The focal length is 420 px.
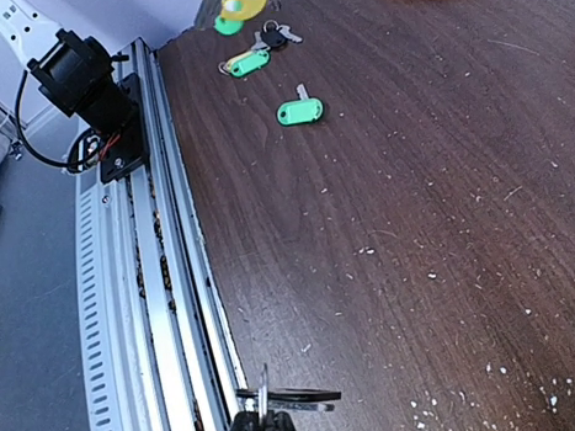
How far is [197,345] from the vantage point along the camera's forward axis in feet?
1.060

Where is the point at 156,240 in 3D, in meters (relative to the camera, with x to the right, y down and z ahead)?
(-0.128, 0.025, 0.397)

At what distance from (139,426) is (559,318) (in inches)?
12.71

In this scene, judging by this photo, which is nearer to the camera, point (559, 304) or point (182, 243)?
point (559, 304)

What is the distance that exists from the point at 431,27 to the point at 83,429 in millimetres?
523

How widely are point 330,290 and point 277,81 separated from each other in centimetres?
24.5

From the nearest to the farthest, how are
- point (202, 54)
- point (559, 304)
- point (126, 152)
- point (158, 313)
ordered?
point (559, 304) < point (158, 313) < point (126, 152) < point (202, 54)

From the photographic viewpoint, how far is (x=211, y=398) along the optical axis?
29.6cm

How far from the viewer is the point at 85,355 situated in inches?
14.03

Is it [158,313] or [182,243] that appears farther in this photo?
[182,243]

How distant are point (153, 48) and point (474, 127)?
54.9cm

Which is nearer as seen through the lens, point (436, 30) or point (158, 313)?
point (158, 313)

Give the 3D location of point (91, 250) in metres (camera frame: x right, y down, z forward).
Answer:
(-0.214, 0.040, 0.423)

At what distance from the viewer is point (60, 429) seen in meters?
0.323

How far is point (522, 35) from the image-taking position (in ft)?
1.128

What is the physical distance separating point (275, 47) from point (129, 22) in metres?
0.303

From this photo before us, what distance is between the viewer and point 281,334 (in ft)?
0.986

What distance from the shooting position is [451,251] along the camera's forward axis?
0.923 feet

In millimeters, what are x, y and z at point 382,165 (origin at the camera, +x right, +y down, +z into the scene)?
(78, -41, 338)

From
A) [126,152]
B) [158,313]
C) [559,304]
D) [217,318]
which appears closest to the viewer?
[559,304]

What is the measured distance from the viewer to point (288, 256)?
33.1cm

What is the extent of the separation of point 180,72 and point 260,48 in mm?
125

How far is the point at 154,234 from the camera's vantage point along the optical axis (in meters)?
0.400
